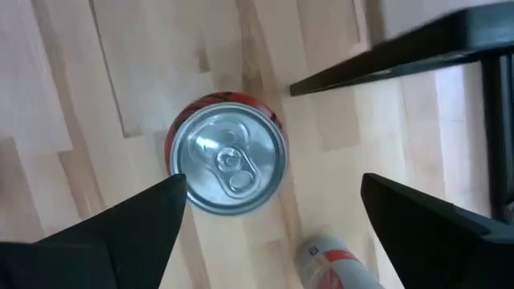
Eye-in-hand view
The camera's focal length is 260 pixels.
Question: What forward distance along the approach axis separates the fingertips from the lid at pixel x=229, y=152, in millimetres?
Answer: 17 mm

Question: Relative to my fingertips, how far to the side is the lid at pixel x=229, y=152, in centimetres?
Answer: Left by 2.3 cm

